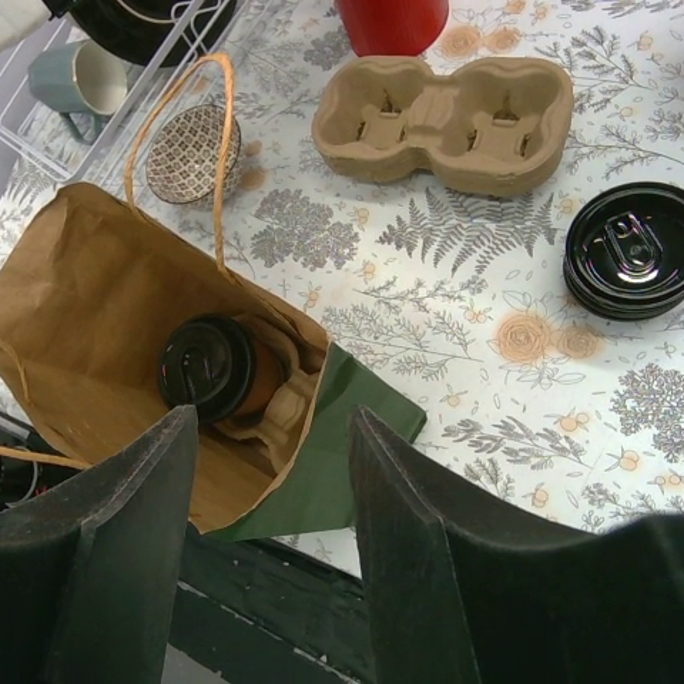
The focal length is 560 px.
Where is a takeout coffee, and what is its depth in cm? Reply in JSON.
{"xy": [207, 366], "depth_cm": 43.8}
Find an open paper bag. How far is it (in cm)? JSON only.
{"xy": [90, 314], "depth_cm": 39.7}
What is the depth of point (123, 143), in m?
0.728
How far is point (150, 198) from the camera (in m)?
0.682
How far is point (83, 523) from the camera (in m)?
0.073
